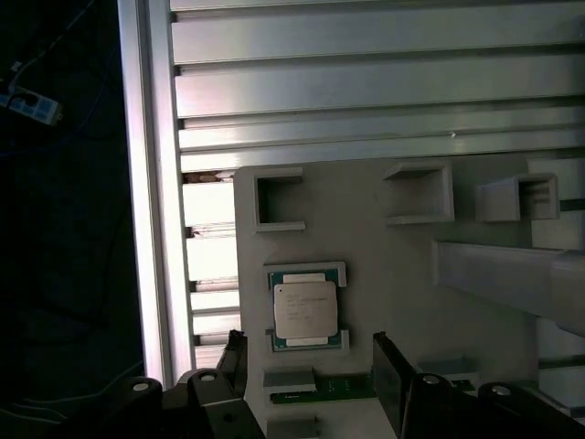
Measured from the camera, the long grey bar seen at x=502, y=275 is 183 mm away.
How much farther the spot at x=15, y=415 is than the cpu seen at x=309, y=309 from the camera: 849 mm.
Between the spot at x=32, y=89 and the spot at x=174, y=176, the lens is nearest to the spot at x=174, y=176.
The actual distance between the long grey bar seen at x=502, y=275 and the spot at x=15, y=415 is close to 1426 mm.
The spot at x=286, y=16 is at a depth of 267 mm.
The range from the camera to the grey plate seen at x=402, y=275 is 263 mm.
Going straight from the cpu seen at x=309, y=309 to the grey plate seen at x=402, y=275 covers 73 mm.
